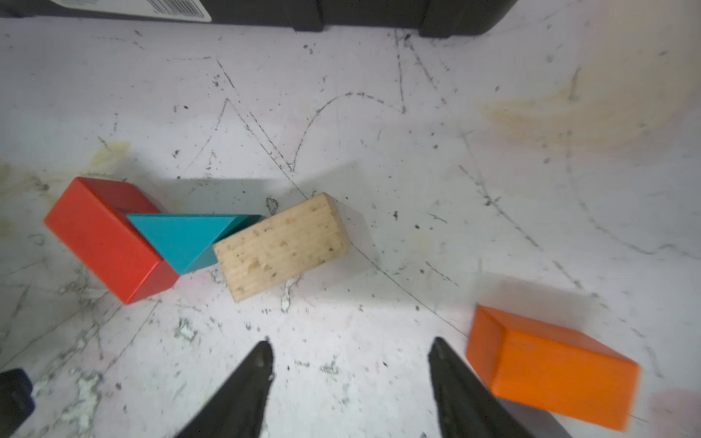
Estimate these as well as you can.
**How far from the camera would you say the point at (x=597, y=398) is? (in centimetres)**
10.9

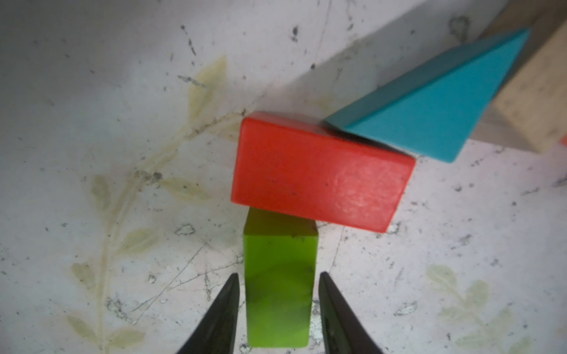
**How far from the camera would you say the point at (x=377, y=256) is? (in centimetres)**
11.5

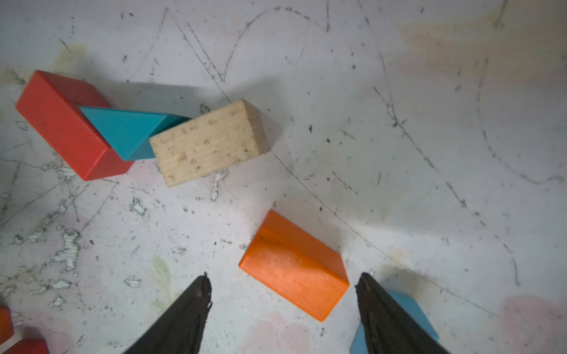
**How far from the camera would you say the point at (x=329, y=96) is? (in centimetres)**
12.6

